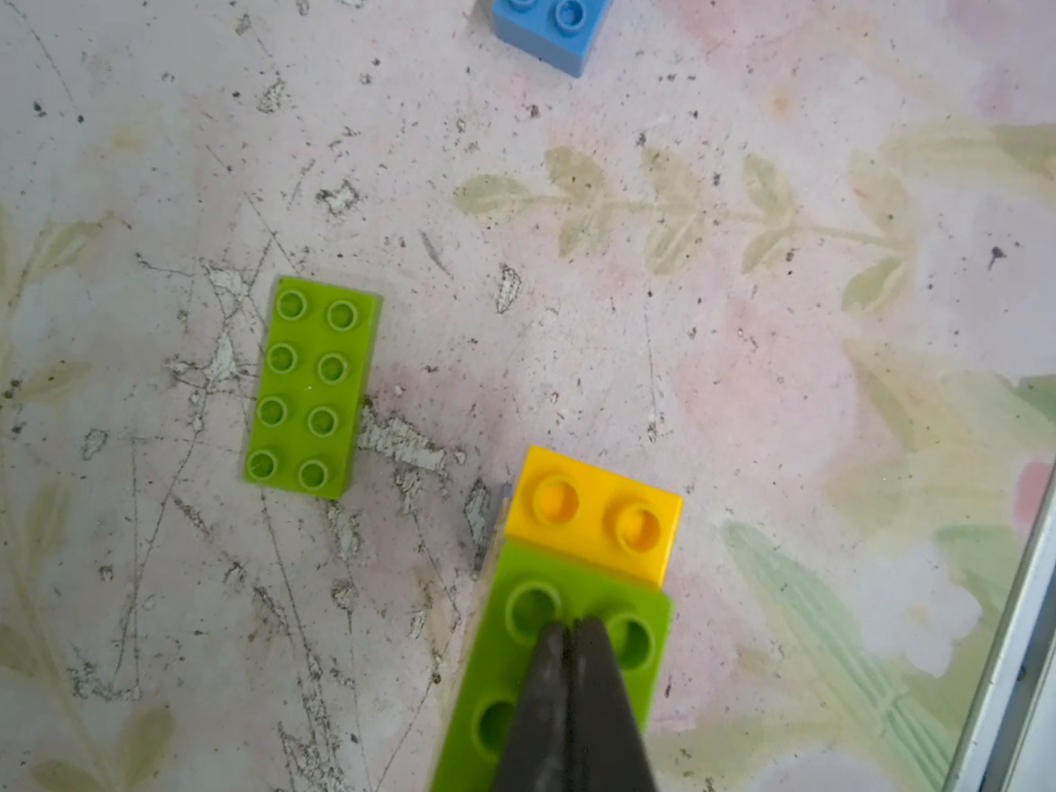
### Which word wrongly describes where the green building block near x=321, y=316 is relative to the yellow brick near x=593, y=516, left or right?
Right.

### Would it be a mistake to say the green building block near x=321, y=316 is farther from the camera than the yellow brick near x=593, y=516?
No.

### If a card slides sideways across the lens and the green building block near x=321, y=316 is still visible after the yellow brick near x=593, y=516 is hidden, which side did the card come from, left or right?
Right.

